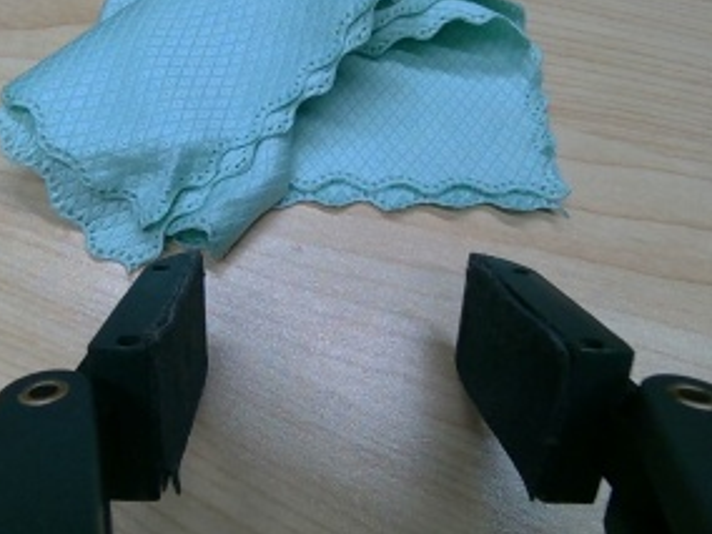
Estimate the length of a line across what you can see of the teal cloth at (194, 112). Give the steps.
Physical span ≈ 13.7 cm
Edge pixels: (1, 140), (539, 64)
Span in the image = √((539 - 1)² + (140 - 64)²) = 543 px
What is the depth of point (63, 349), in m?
0.109
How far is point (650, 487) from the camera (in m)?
0.060
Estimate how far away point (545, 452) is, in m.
0.071
